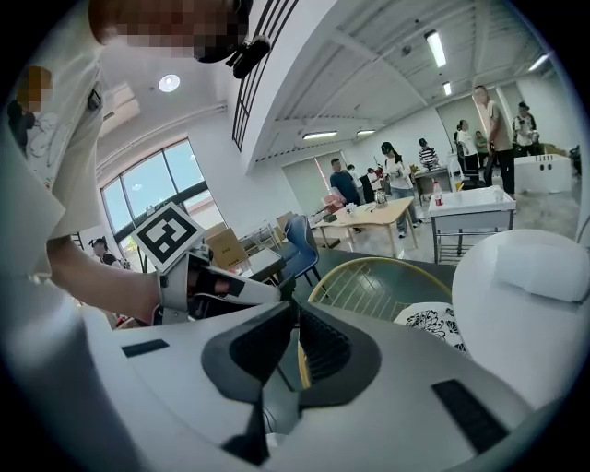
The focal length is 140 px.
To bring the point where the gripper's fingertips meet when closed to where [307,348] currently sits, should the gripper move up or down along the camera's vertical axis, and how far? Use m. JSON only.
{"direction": "down", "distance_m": 0.033}

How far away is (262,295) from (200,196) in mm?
4514

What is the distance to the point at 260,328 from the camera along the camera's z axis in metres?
0.074

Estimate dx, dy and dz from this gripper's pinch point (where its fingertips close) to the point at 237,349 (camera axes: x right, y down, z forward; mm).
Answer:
(-23, 7, -49)

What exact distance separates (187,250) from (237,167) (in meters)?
4.389

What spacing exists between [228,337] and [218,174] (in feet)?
14.546

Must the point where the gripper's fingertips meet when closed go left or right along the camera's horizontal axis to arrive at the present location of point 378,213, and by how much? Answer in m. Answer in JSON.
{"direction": "right", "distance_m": 1.025}

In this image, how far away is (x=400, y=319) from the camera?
14.89 inches

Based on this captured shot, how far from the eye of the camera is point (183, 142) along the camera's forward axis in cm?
305.5

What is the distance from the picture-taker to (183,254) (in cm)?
11.6

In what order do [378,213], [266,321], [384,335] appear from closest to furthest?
[384,335] → [266,321] → [378,213]

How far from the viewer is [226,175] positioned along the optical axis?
359.9 centimetres

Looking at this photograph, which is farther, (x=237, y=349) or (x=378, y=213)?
(x=378, y=213)

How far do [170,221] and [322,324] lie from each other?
0.168m

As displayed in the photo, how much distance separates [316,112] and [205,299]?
3.828 m

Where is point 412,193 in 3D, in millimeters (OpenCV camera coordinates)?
(1969, -696, 1882)

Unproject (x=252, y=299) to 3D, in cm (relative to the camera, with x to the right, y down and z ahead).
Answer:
(-4.8, 7.3, 14.5)

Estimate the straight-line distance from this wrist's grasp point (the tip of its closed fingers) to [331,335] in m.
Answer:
0.047

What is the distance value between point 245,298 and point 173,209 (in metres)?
0.128

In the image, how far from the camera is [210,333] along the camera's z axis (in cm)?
5.7

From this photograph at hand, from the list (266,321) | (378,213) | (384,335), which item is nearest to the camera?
(384,335)

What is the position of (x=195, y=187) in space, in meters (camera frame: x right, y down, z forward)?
(-2.905, -1.376, 3.467)

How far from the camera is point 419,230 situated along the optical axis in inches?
78.11

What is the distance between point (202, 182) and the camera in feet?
11.542

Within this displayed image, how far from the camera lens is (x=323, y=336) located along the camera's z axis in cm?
7.5

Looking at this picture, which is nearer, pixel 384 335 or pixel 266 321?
pixel 384 335
